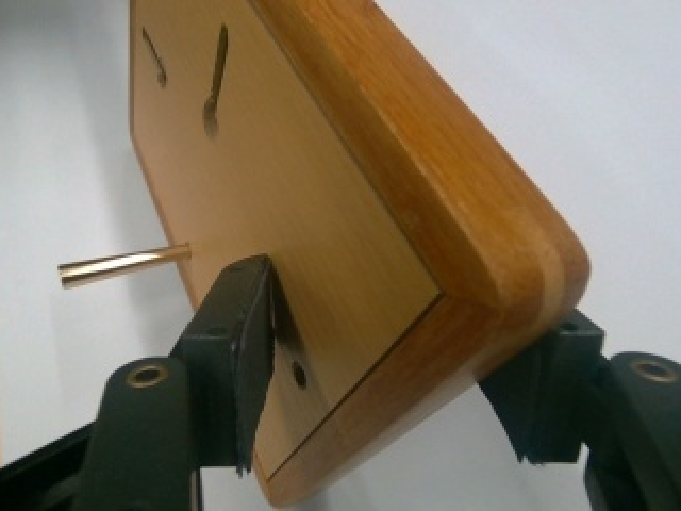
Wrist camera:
i need the depth for point x=39, y=314
In inches, please. Round it. Return JSON.
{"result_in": 7}
Which is the closer of the two, point x=92, y=88 or point x=347, y=386? Return JSON.
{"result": "point x=347, y=386"}
Point x=543, y=52 — depth in inches? Round it. Return JSON.
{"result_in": 11}
Point x=92, y=88 to point x=39, y=314, how far in inches? Round it. Return JSON.
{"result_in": 5}
How far does the camera sit from point x=245, y=380 in inches? Round it. Return JSON.
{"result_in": 3}
